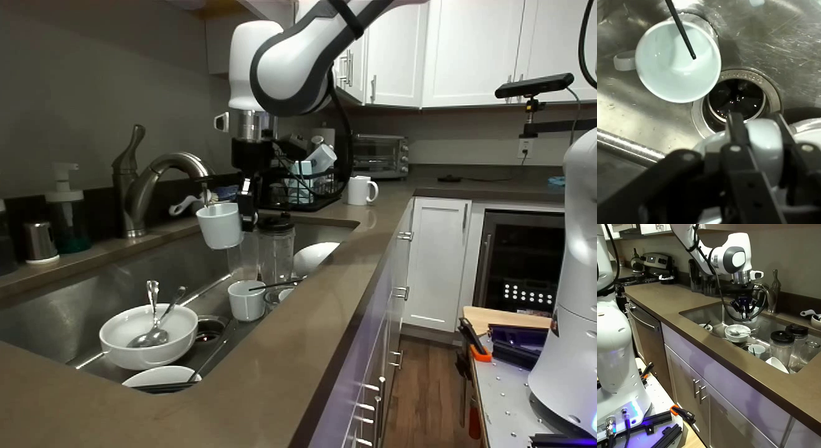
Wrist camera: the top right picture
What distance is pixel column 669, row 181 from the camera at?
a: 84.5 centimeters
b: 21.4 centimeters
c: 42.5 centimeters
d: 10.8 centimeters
d: 10.8 centimeters
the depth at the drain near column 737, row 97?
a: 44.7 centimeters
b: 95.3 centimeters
a: 44.7 centimeters
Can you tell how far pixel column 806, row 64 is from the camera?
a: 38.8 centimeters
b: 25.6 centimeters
a: 38.8 centimeters
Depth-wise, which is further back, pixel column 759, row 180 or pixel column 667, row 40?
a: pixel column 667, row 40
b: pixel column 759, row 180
a: pixel column 667, row 40
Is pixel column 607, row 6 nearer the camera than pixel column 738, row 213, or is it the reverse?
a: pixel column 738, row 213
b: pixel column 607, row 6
a: pixel column 738, row 213
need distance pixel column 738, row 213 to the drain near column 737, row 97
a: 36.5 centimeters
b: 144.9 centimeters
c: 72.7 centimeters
a: 36.5 centimeters
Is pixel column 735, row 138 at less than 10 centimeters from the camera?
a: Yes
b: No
b: No
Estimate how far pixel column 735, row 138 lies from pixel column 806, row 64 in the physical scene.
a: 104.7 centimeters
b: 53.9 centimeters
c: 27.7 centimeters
c: 27.7 centimeters
